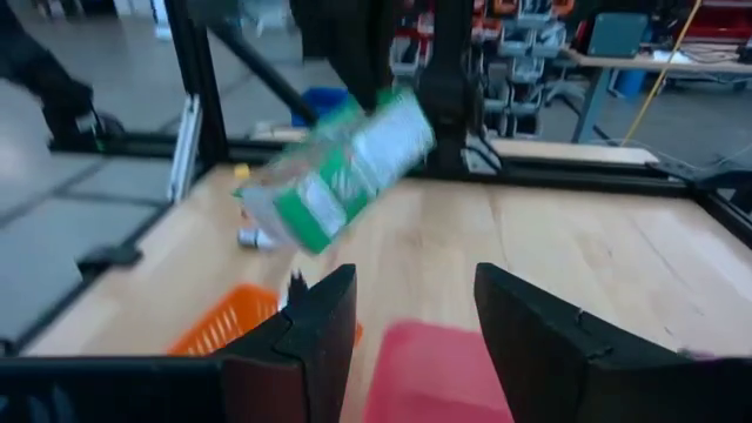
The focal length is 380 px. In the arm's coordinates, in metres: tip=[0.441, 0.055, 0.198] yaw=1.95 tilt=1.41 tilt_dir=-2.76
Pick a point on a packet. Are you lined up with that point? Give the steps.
Packet: at (347, 170)
Where the gripper would land, going straight down: below the image
Gap right in the image ≈ -0.030 m
Gap up in the image ≈ 0.126 m
Image right, in the arm's axes = (cos(yaw), sin(yaw)) = (cos(1.95), sin(1.95)) = (-0.370, 0.929)
Image up, in the arm's axes = (-sin(yaw), cos(yaw)) = (-0.929, -0.370)
Move = gap right × image right + gap up × image up = -0.030 × (-0.370, 0.929) + 0.126 × (-0.929, -0.370) = (-0.106, -0.074) m
Target = tip + move = (0.441, 0.055) + (-0.106, -0.074) = (0.335, -0.019) m
Distance to move = √((-0.106)² + (-0.074)²) = 0.129 m
Lined up (within 0.02 m)? 0.129 ≥ 0.02, so no
